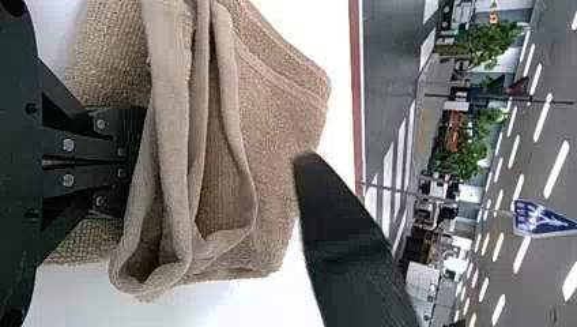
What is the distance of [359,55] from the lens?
301.8 centimetres

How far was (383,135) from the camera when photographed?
445.1 cm

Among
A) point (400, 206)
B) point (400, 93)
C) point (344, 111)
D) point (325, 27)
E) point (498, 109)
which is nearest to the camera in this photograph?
point (325, 27)

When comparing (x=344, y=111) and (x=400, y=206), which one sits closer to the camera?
(x=344, y=111)

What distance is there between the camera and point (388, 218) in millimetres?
5760

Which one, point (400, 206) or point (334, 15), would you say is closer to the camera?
point (334, 15)

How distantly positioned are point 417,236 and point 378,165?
222.49 inches

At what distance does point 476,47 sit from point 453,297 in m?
7.92

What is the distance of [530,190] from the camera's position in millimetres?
7109

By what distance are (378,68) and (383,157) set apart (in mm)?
1437

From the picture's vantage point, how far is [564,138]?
5628mm

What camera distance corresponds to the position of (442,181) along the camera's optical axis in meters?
7.50

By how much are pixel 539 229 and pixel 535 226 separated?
4.2 cm

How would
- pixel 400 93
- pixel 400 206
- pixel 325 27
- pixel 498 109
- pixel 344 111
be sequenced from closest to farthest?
pixel 325 27, pixel 344 111, pixel 400 93, pixel 400 206, pixel 498 109

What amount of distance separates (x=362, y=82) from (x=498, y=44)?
679.8 cm

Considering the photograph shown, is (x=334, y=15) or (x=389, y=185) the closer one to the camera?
(x=334, y=15)

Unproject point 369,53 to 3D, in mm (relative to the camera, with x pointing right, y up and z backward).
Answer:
(919, 1233, -3341)

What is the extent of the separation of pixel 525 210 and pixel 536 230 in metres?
0.28

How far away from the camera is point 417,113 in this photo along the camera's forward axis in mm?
6694

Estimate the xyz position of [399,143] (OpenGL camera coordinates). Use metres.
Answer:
(2.072, 0.346, -5.509)

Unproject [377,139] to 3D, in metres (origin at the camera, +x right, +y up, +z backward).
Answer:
(1.264, 0.321, -4.189)

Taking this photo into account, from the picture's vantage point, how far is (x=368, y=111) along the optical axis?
362.0 cm

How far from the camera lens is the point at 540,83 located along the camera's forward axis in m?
8.02
